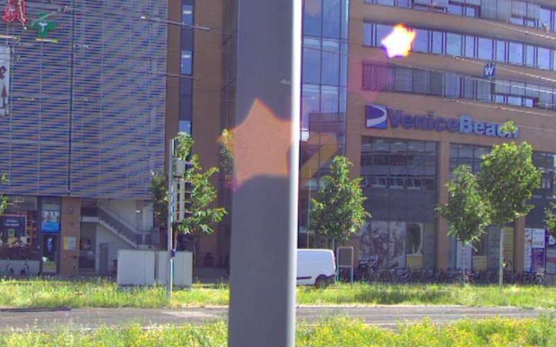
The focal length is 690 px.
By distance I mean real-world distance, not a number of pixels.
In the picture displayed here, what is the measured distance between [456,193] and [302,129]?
10702 mm

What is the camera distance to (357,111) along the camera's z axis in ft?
177

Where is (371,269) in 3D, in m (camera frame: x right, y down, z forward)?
(6.66, 6.80, 51.81)

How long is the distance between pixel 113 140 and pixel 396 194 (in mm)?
23851

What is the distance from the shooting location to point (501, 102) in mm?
60007

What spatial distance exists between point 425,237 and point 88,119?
93.3 ft

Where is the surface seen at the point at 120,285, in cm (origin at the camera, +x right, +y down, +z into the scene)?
(-472, 321, 1994)

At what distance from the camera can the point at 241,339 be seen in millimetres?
4403

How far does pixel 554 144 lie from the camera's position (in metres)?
62.8

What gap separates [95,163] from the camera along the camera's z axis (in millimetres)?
40404

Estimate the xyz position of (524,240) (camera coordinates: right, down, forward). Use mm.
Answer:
(19731, 5438, 60657)

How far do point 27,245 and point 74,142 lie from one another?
657 cm

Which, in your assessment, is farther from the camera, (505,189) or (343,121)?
(343,121)

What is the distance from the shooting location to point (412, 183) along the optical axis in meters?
56.1

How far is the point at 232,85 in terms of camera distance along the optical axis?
462 centimetres

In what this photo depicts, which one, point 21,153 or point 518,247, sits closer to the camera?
point 21,153

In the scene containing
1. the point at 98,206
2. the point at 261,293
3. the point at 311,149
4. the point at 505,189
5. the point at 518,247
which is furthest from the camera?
the point at 518,247

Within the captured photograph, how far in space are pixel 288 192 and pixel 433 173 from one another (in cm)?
5335

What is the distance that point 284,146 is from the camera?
15.0 ft

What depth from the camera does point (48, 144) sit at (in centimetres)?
3998

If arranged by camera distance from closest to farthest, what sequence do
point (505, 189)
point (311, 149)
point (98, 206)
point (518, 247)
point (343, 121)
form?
1. point (505, 189)
2. point (98, 206)
3. point (311, 149)
4. point (343, 121)
5. point (518, 247)

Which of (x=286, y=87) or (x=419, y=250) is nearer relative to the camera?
(x=286, y=87)

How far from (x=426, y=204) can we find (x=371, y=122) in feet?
24.9
